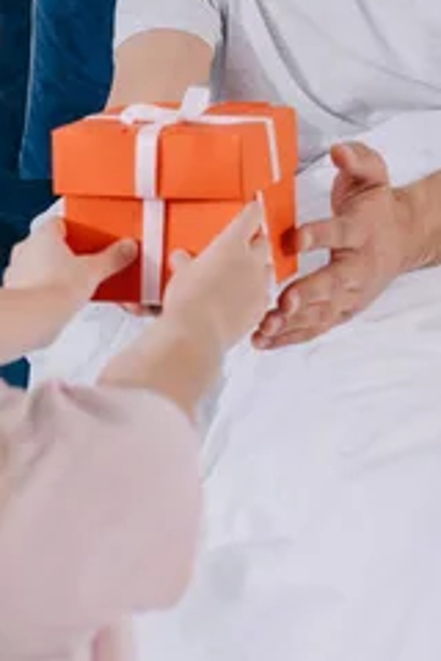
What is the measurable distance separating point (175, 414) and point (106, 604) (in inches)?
4.0

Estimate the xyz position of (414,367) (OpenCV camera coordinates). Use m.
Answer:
(0.16, 0.03, 1.42)

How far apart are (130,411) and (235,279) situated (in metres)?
0.26

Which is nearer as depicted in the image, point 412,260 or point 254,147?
point 254,147

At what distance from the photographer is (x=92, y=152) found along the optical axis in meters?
1.27

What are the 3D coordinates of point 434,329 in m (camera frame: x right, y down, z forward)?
(0.18, 0.00, 1.48)

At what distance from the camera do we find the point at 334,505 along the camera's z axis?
4.27 ft

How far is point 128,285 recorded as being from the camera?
1299mm

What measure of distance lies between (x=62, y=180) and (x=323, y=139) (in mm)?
565

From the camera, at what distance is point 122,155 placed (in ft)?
4.11

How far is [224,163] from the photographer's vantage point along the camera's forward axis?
48.5 inches

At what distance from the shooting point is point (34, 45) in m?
1.94

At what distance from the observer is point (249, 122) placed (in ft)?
4.14

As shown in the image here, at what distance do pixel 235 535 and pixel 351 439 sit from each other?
0.11 metres

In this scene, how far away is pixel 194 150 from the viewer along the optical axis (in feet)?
4.06

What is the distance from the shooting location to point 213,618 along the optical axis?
4.24ft

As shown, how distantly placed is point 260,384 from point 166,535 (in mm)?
582

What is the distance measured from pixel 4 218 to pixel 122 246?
0.79m

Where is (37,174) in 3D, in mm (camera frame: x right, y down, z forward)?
(-202, -172, 1972)
